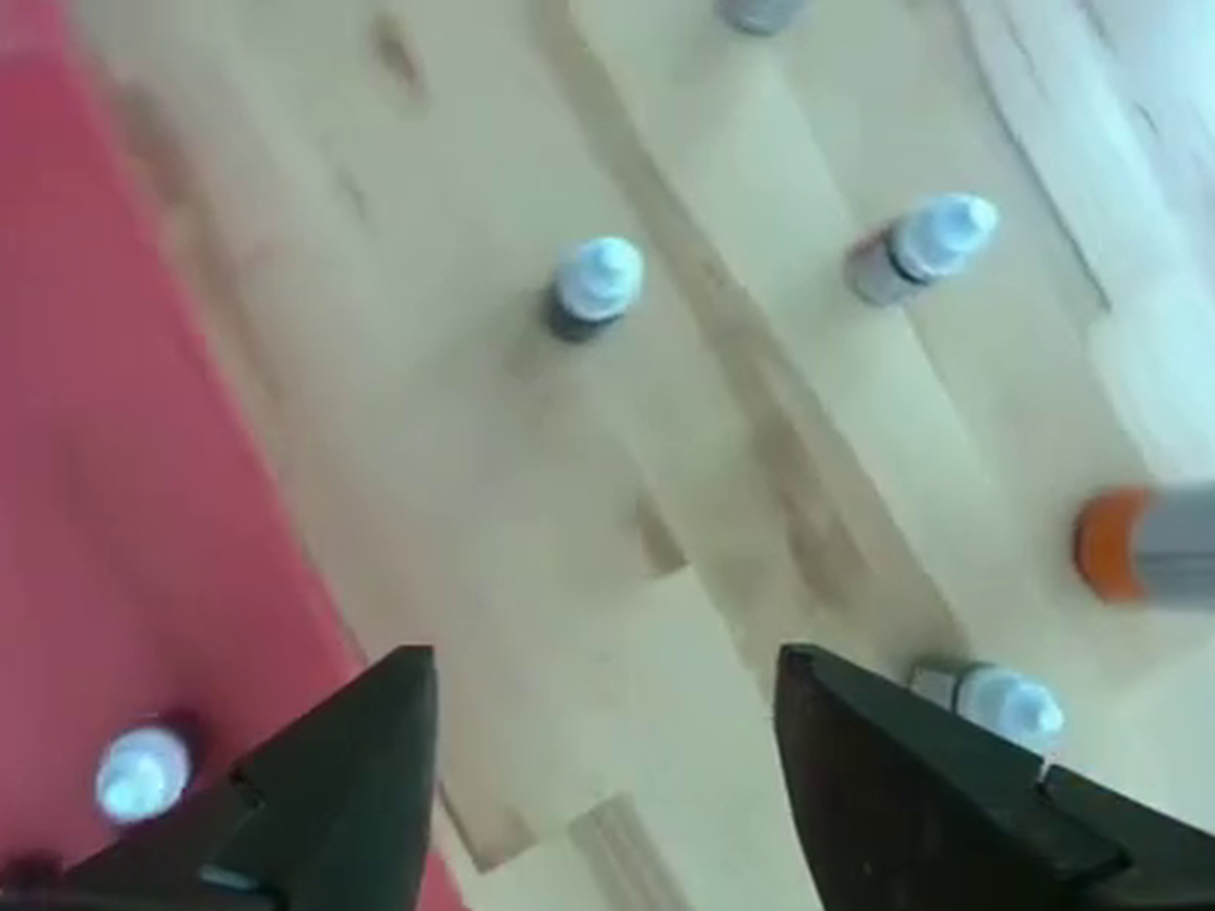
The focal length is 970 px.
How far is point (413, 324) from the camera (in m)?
0.26
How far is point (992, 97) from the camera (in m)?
0.28
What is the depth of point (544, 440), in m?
0.26
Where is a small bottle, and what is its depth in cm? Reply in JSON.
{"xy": [920, 252], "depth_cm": 24.2}
